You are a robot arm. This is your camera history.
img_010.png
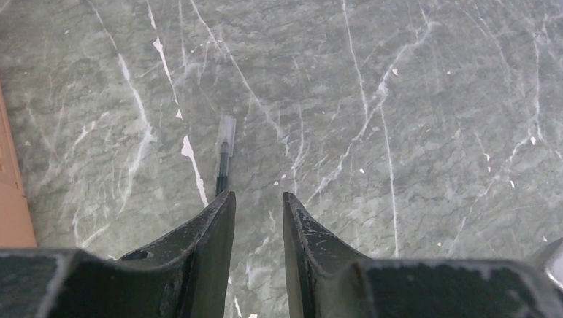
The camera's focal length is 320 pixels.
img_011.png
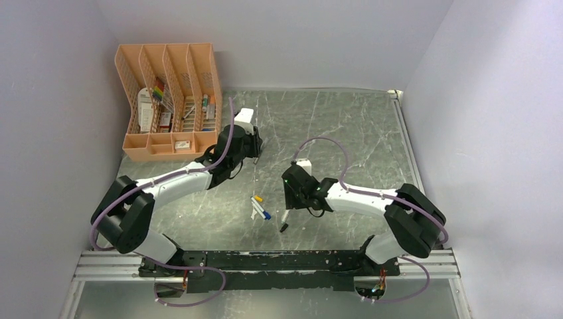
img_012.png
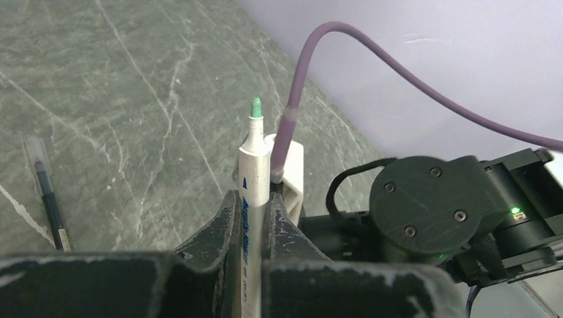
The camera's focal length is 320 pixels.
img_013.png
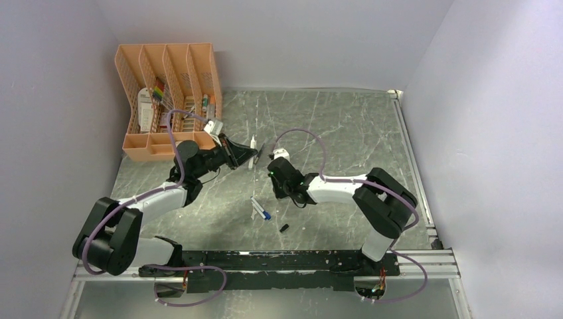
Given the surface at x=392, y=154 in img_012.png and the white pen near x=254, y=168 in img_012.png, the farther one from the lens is the surface at x=392, y=154 in img_012.png.
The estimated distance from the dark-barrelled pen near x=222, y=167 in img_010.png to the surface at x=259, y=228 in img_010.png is 2.7 inches.
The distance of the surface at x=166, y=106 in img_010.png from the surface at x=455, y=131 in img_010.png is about 12.9 inches.
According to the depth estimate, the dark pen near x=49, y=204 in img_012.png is 10.5 inches from the camera.
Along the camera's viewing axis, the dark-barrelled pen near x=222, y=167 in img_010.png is 11.8 inches out.
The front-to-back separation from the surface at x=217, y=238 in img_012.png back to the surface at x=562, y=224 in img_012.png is 5.1 inches.
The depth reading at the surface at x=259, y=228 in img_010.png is 11.5 inches.
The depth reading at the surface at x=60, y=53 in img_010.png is 12.0 inches.
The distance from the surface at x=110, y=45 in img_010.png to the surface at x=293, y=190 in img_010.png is 9.4 inches.
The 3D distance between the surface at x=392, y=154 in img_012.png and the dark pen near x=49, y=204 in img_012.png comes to 27.6 inches.
